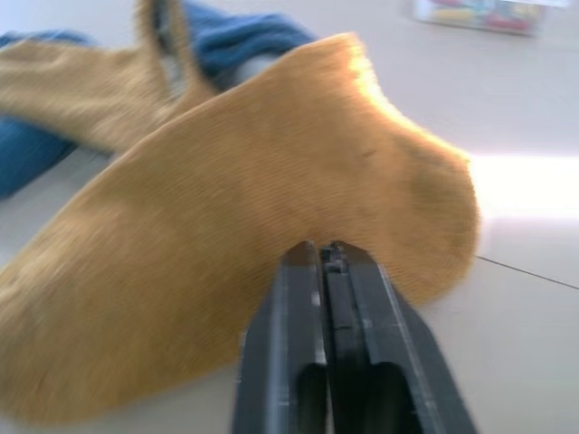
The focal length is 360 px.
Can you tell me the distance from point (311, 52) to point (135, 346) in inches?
3.73

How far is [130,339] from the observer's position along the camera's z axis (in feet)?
0.300

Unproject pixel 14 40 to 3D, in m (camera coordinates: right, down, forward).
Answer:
(-0.155, -0.101, 0.202)

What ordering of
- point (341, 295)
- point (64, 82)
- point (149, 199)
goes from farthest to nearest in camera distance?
point (64, 82)
point (149, 199)
point (341, 295)

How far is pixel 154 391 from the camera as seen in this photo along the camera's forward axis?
91 millimetres

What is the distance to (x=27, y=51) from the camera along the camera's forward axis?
7.44 inches

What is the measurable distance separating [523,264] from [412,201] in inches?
1.67

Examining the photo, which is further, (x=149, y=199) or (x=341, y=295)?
(x=149, y=199)

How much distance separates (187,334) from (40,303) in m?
0.038

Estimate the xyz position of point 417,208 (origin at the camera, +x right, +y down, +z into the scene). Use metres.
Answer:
(0.040, -0.003, 0.108)

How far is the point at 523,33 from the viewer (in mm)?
229

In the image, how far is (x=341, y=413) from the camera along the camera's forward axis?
6.1cm

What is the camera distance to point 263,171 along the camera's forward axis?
105mm

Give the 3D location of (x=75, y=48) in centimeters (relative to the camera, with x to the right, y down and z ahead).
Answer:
(-11.4, -9.2, 19.2)

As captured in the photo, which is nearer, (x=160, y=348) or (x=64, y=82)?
(x=160, y=348)

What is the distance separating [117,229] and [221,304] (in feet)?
0.115

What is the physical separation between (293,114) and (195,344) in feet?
0.231

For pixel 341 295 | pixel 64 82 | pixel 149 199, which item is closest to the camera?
pixel 341 295

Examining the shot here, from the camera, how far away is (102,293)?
92 mm

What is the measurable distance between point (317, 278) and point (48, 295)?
2.75 inches

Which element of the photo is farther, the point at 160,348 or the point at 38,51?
the point at 38,51

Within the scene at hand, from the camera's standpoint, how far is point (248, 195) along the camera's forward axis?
0.103 meters

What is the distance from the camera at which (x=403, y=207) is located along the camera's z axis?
0.356ft
